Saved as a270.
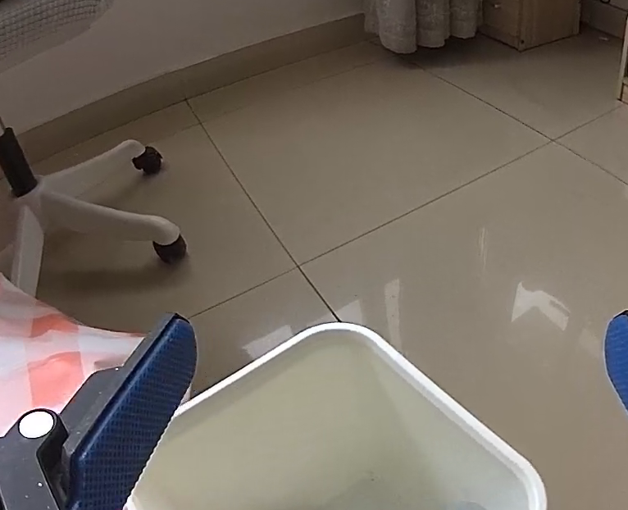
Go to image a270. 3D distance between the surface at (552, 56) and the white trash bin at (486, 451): 131cm.
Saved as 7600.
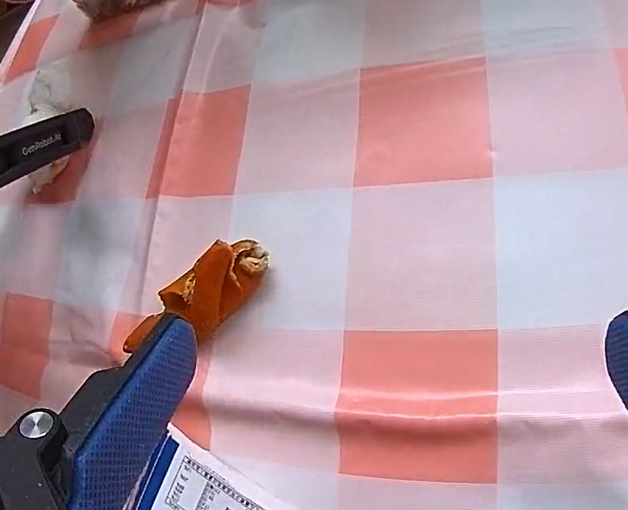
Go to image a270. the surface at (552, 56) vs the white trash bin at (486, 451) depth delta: 95cm.
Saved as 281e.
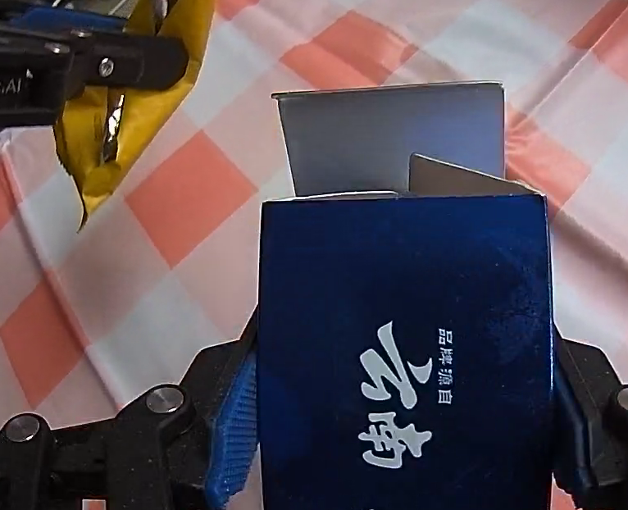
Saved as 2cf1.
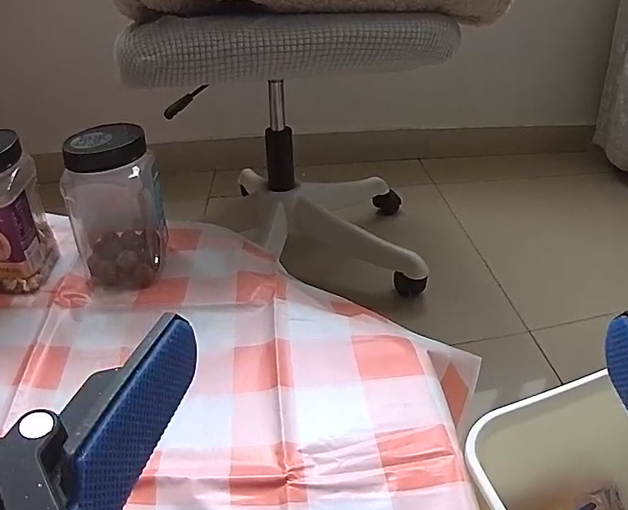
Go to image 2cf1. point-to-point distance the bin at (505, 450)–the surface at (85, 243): 46cm.
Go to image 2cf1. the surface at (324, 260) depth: 103cm.
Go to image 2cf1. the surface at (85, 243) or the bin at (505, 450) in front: The bin at (505, 450).
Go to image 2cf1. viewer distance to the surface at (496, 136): 142cm.
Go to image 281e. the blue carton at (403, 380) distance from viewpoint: 9cm.
